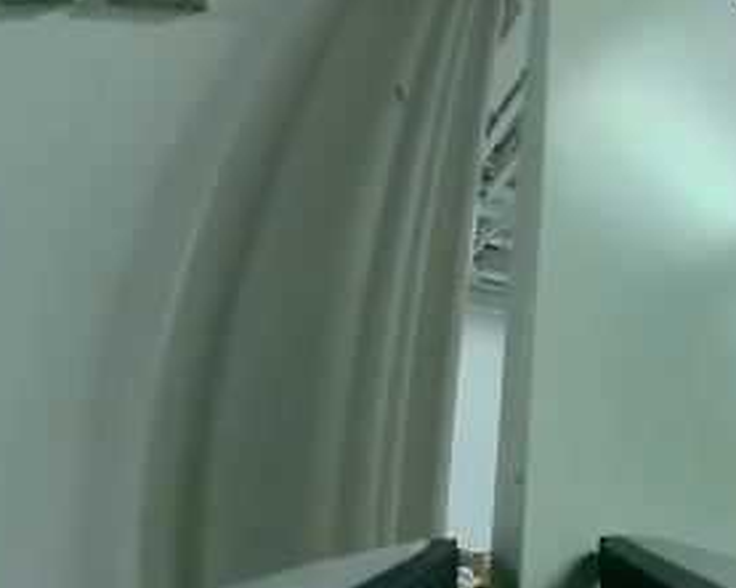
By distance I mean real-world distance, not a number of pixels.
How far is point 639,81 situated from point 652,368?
0.130m

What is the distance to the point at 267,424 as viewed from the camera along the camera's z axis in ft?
0.570

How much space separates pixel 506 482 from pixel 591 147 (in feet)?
0.387

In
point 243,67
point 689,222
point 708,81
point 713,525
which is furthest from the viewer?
point 243,67

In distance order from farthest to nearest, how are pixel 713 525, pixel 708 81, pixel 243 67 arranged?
pixel 243 67
pixel 708 81
pixel 713 525

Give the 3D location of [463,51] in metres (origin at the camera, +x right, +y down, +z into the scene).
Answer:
(0.054, -0.167, 0.253)

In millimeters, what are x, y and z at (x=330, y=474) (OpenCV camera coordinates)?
(-20, 78, 170)

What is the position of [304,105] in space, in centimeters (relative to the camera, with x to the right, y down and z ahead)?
(-3.9, -10.5, 22.9)

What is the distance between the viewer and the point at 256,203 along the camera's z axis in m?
0.207

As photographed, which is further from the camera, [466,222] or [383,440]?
[466,222]

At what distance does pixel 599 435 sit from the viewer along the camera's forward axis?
9.7 cm

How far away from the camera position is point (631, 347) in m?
0.105

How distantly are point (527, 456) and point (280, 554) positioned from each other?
12.9 centimetres

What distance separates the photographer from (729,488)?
92 millimetres

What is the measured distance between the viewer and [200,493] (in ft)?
0.527

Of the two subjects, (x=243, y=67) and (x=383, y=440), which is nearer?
(x=383, y=440)

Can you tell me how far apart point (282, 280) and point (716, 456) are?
0.196 meters

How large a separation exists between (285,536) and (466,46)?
30.6 cm

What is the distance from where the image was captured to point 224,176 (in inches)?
8.33

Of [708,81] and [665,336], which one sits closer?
[665,336]

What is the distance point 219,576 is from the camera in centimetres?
16.0

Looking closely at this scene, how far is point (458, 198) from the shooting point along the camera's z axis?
0.216 meters

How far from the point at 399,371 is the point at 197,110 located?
17.9 cm
